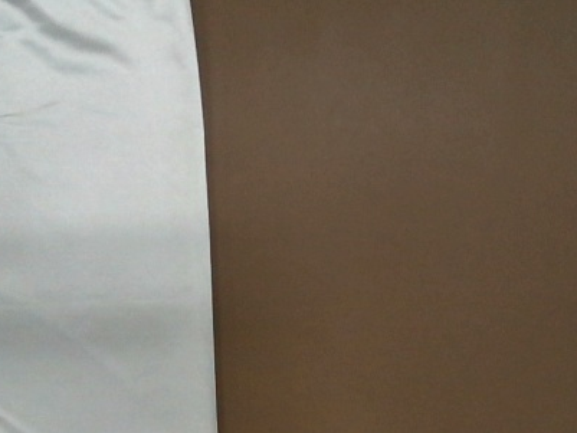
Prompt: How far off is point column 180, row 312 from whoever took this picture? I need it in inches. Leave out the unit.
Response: 23.7

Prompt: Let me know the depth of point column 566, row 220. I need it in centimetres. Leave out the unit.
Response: 62.3

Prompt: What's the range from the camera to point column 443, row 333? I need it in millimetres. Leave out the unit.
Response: 627

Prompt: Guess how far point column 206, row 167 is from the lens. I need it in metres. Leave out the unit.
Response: 0.590

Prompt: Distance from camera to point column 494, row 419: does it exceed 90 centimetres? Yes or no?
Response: no

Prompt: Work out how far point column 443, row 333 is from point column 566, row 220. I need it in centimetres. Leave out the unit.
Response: 18.0

